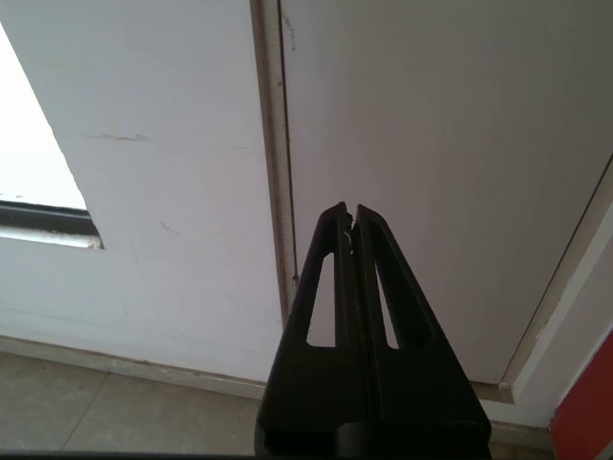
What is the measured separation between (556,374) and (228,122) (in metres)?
0.838

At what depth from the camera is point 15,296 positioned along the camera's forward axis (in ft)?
3.815

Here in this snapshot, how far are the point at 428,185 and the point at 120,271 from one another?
2.333 ft

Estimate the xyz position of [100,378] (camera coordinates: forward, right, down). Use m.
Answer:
(1.286, -0.621, 0.449)

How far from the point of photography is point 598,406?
30.88 inches

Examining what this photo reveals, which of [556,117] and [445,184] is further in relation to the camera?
[445,184]

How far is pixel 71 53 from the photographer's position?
66.0 cm

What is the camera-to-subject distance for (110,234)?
2.985 ft

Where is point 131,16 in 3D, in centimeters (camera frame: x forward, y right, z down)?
(60.5, -24.5, -30.0)

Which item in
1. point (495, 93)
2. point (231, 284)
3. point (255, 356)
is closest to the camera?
point (495, 93)

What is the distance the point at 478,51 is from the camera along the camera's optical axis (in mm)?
565

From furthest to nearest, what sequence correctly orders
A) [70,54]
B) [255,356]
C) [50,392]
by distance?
[50,392], [255,356], [70,54]

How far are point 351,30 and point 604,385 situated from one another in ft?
2.523

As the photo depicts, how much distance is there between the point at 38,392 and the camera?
1256 mm

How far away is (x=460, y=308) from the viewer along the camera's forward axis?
0.874 meters

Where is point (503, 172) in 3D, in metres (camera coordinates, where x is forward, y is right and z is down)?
(0.667, 0.311, -0.090)

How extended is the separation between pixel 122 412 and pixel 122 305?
1.168 feet

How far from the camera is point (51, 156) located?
90.8cm

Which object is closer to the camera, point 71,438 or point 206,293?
point 206,293

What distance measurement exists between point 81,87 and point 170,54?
0.180 m

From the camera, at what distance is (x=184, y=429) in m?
1.156

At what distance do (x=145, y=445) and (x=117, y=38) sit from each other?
976 millimetres

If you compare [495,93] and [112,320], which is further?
[112,320]
